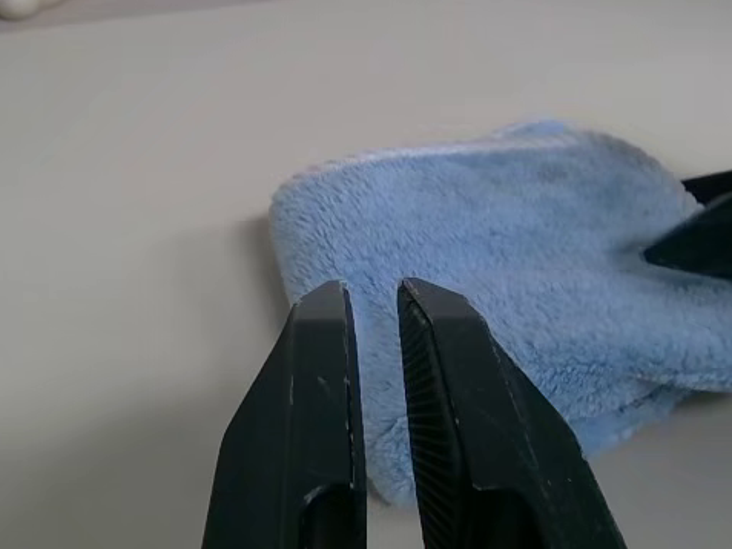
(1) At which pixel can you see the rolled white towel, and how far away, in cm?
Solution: no rolled white towel in this image
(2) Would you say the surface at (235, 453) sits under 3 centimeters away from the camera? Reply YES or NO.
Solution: NO
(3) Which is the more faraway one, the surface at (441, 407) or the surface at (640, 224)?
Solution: the surface at (640, 224)
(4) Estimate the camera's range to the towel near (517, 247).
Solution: about 20.5 centimeters
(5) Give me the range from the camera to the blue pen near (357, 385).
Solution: not in view
